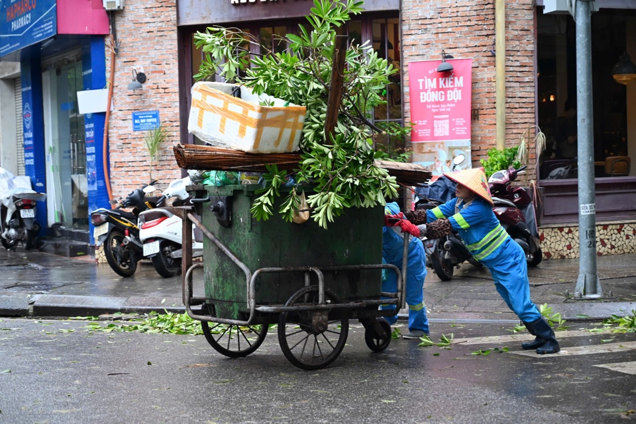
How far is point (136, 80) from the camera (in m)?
12.52
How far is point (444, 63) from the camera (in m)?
11.37
